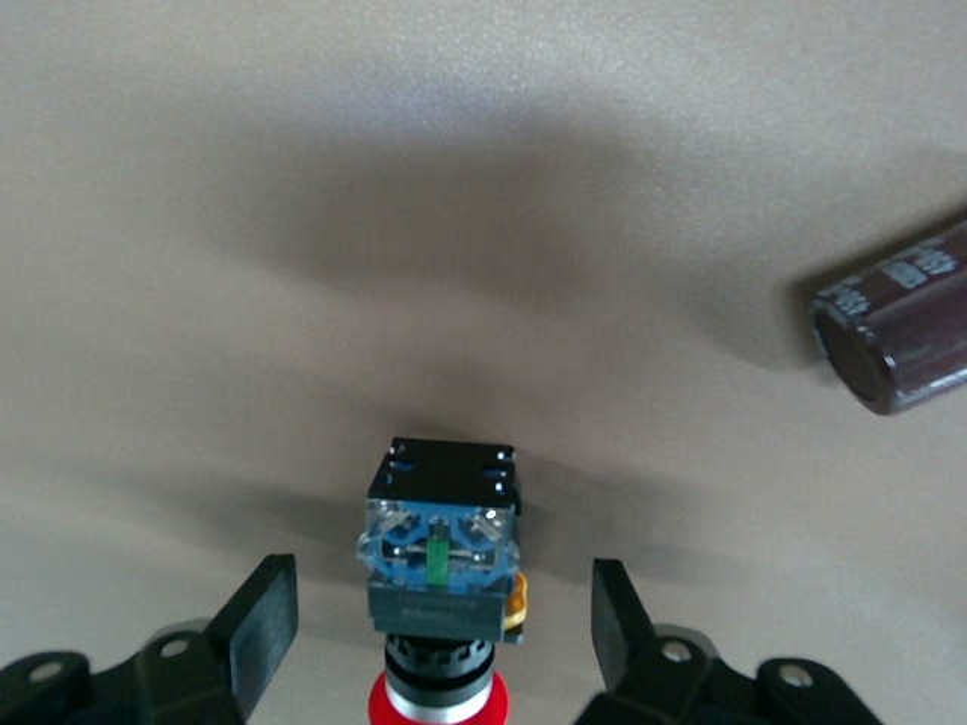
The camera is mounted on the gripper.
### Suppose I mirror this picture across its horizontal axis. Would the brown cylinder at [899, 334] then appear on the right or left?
right

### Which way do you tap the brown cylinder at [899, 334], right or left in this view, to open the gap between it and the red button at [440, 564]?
right

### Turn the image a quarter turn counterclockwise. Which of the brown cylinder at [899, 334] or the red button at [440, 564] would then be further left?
the brown cylinder

